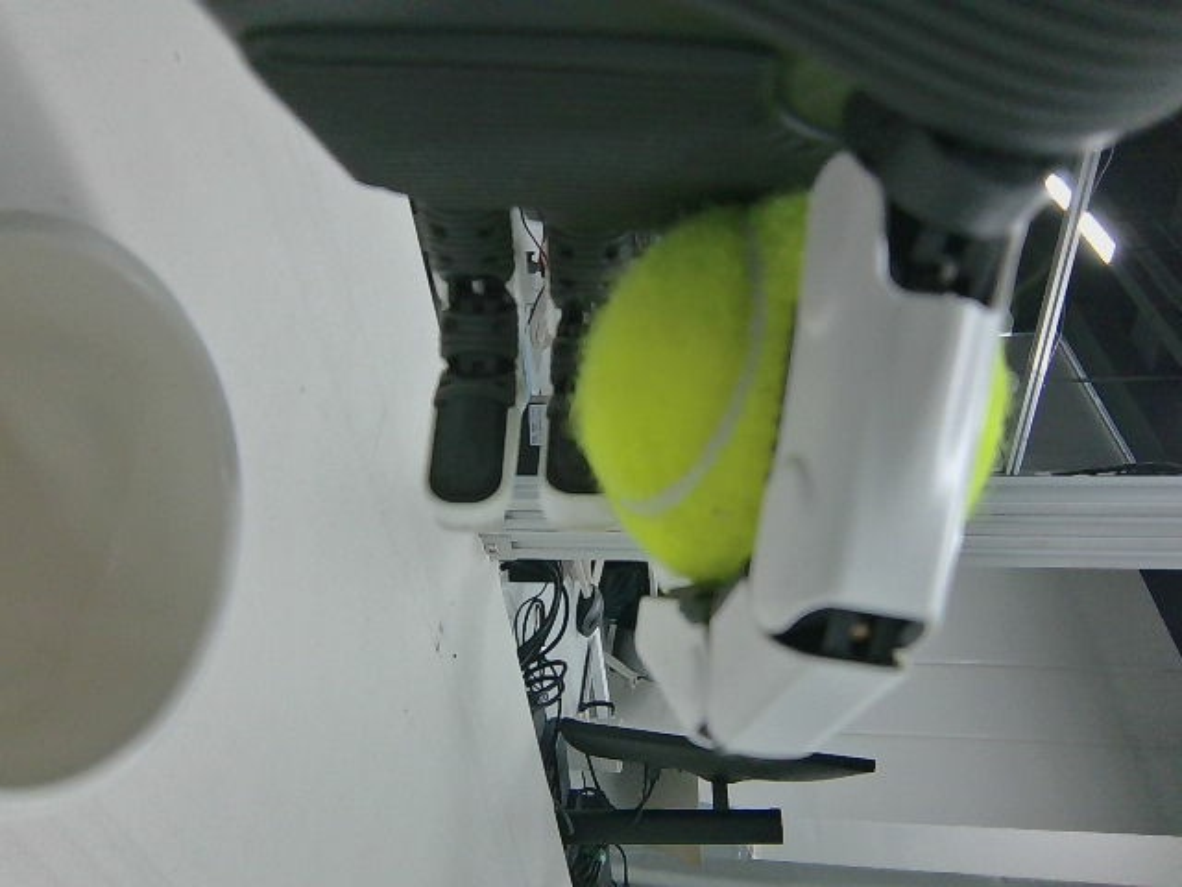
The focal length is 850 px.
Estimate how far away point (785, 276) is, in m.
0.09
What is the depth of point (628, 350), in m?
0.10
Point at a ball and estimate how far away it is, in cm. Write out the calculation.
Position in the image: (711, 398)
Edges: (653, 558), (707, 211)
Apparent span = sqrt((707 - 653)^2 + (558 - 211)^2) = 351 px
Real span ≈ 4.2 cm
Depth = focal length * real span / apparent span = 850 * 4.2 / 351 = 10.2 cm
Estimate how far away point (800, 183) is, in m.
0.10
